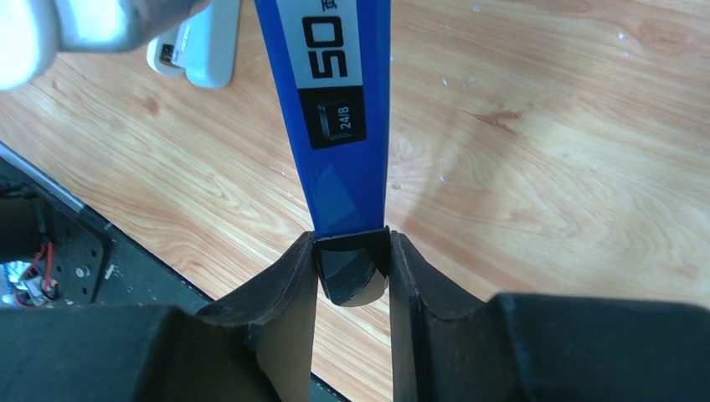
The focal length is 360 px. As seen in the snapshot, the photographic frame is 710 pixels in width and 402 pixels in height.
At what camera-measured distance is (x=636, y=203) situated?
0.171 m

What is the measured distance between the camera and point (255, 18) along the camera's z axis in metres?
0.244

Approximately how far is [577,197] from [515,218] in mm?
31

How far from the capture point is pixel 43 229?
33.1 cm

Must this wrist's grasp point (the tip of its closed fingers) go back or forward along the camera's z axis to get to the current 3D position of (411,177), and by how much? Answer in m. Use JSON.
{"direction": "forward", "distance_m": 0.063}

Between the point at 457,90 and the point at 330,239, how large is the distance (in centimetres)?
12.3

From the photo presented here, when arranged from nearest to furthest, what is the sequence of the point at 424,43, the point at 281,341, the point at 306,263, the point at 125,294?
the point at 281,341
the point at 306,263
the point at 424,43
the point at 125,294

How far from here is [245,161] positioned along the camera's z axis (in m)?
0.258

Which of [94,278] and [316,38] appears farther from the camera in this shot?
[94,278]

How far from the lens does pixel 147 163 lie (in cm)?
29.7

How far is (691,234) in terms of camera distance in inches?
6.47

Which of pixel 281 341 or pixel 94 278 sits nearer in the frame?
pixel 281 341

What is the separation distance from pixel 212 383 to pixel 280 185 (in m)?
0.206

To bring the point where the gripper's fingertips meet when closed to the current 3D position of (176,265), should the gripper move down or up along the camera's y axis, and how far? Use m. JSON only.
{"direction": "down", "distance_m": 0.037}

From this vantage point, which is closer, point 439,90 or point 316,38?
point 316,38

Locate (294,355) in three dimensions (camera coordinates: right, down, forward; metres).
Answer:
(-0.014, 0.037, 0.085)

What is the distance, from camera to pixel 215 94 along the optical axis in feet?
0.863

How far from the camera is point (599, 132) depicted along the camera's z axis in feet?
0.572

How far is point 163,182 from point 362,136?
247mm

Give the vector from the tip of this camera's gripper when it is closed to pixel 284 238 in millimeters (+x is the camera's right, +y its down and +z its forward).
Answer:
(-41, 9, 101)

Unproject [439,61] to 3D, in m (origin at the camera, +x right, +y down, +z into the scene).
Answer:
(0.050, -0.077, 0.200)

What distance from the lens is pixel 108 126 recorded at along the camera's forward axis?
1.022 ft

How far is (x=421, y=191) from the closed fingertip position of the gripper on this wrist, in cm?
8.1

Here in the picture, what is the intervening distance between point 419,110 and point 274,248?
13.6 cm

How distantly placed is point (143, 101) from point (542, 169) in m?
0.297

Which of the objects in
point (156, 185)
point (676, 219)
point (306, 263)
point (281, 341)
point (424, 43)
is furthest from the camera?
point (156, 185)

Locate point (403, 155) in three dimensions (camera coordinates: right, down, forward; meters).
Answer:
(0.031, -0.026, 0.213)
